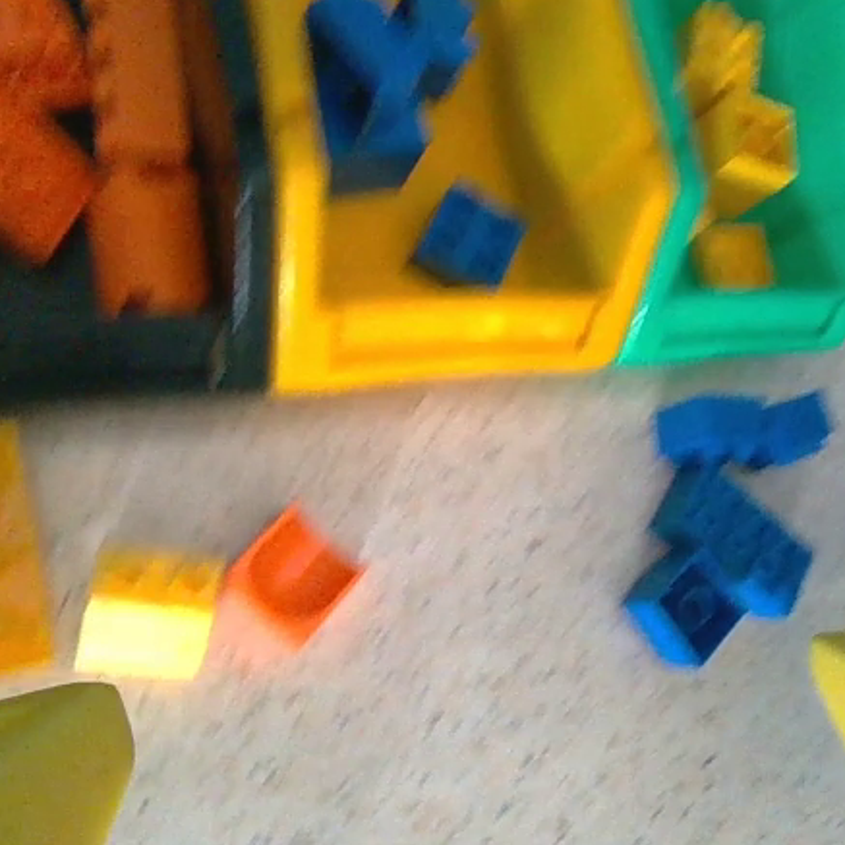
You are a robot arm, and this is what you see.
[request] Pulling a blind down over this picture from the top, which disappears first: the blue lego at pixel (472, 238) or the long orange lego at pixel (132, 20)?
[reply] The long orange lego
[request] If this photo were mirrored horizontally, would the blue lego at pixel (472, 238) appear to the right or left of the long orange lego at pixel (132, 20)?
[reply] Left
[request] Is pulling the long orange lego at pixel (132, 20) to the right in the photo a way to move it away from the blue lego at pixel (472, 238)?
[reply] No
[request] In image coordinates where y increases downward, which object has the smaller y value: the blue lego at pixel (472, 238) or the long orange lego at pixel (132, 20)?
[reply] The long orange lego
